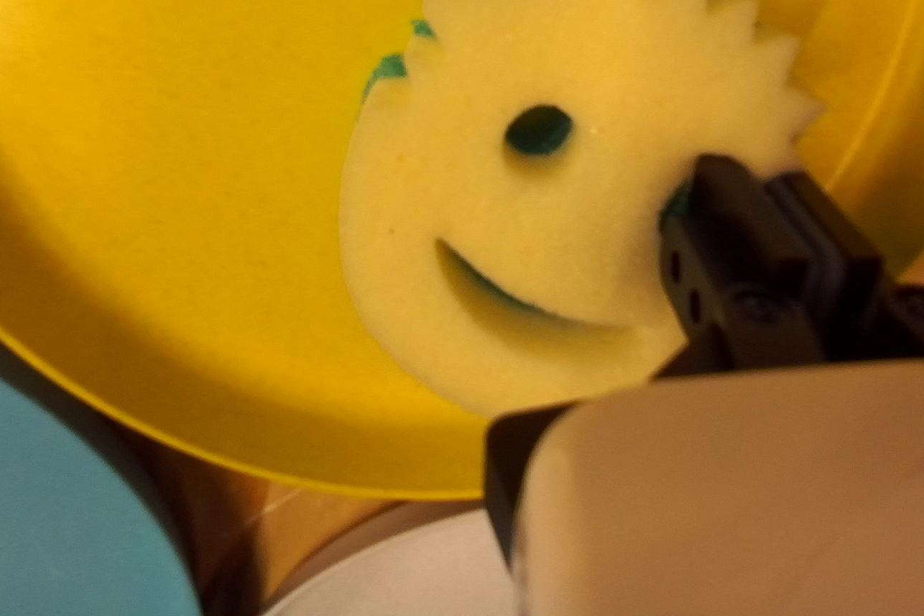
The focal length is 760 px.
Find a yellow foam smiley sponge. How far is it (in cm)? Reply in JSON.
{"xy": [588, 70], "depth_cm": 14.2}
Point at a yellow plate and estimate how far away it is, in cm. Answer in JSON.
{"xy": [94, 19], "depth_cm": 16.7}
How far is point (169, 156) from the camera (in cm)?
18.2
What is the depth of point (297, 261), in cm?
19.6
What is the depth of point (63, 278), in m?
0.190
